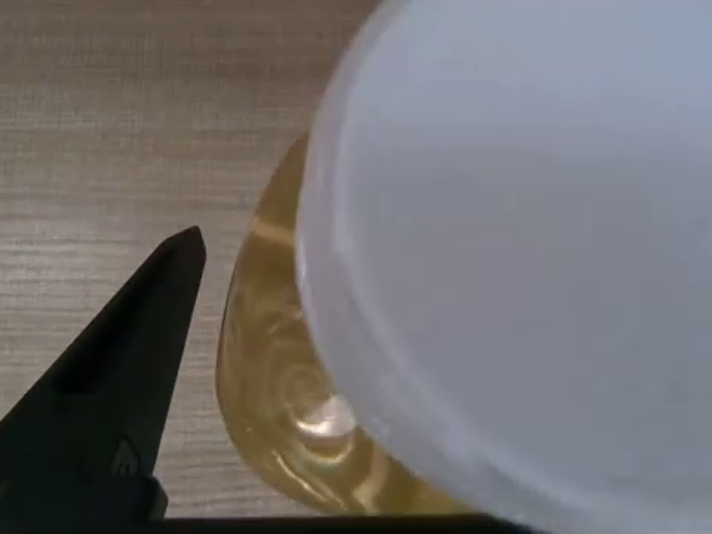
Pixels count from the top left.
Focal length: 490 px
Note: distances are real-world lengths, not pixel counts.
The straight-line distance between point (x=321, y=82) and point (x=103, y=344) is 18.0 cm.
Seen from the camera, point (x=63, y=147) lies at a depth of 21.1 cm.
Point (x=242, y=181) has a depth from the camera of 21.2 cm.
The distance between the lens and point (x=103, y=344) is 8.2 cm.
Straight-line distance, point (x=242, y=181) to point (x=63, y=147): 8.0 cm.
